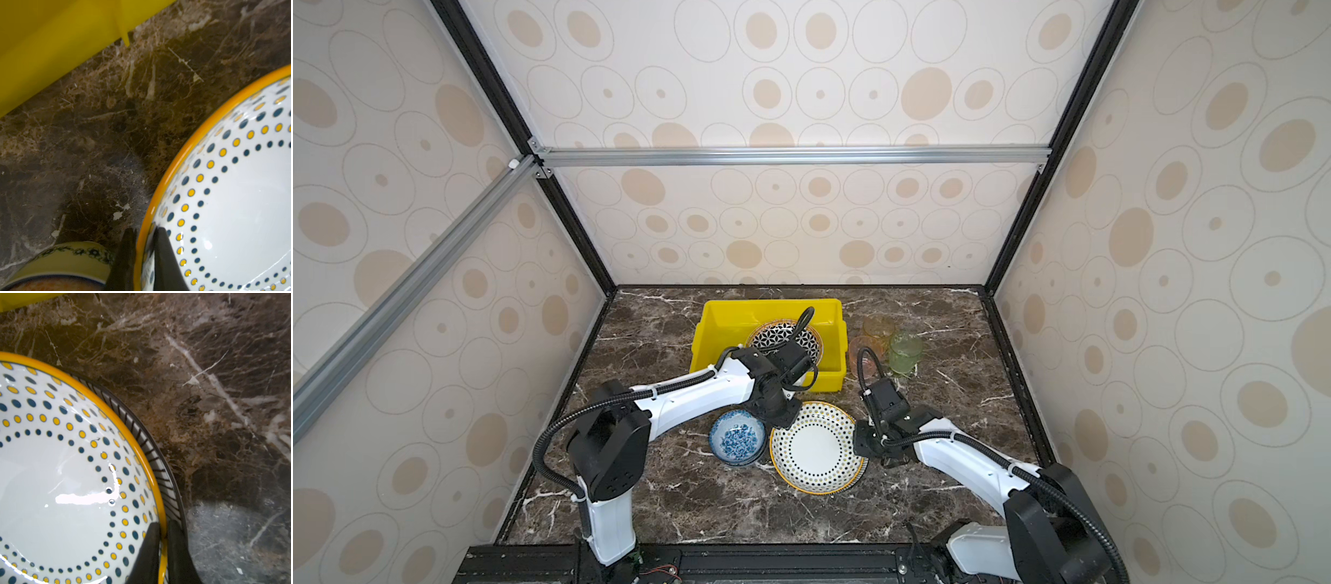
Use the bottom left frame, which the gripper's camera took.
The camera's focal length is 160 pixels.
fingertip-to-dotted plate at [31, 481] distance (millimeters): 114
